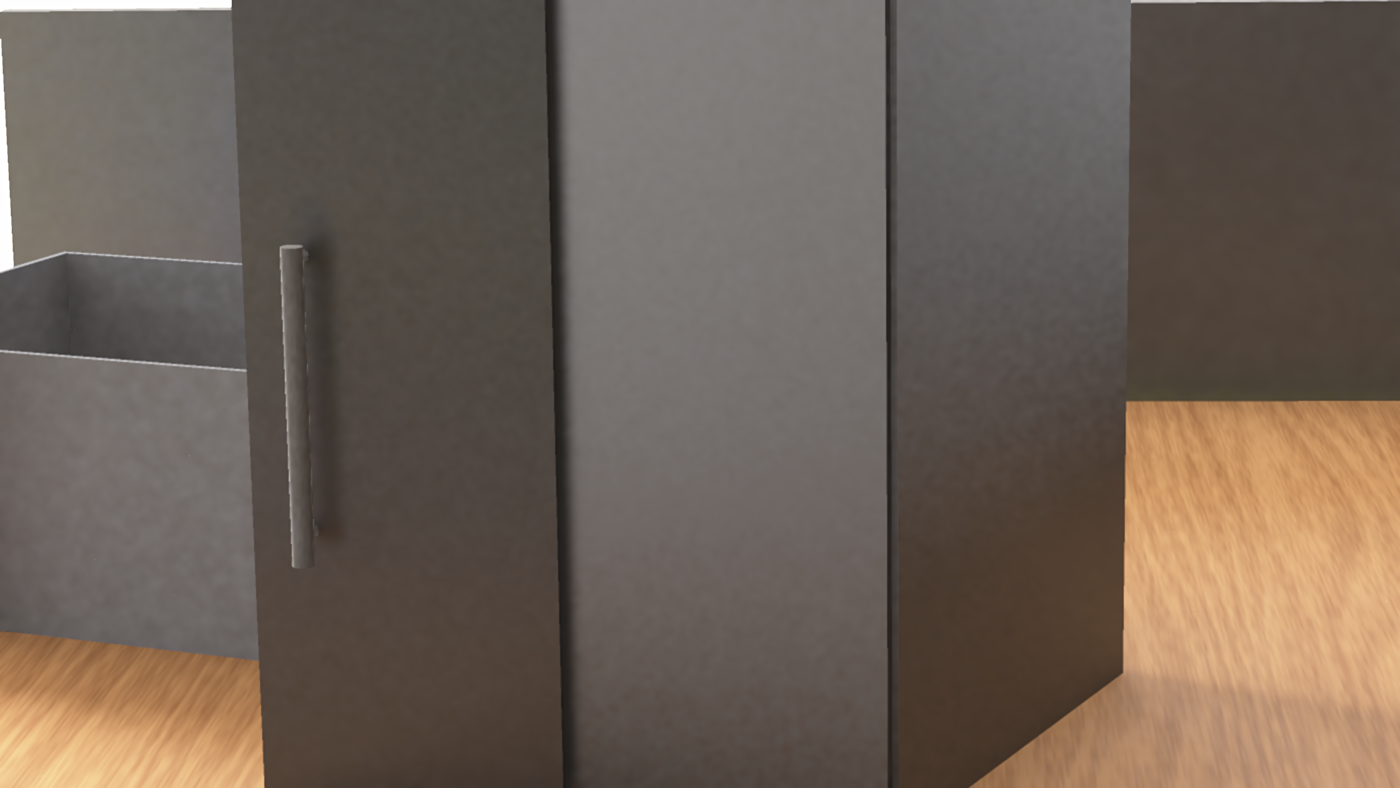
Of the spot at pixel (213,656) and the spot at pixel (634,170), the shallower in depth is the spot at pixel (634,170).
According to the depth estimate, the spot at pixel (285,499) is 1.78 metres from the camera.
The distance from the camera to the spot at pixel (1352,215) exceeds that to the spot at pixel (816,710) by 0.95 metres.
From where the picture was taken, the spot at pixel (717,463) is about 1.74 metres away.
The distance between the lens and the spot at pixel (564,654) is 1.80 metres.
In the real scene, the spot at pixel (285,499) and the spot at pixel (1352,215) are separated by 1.16 metres, point to point.
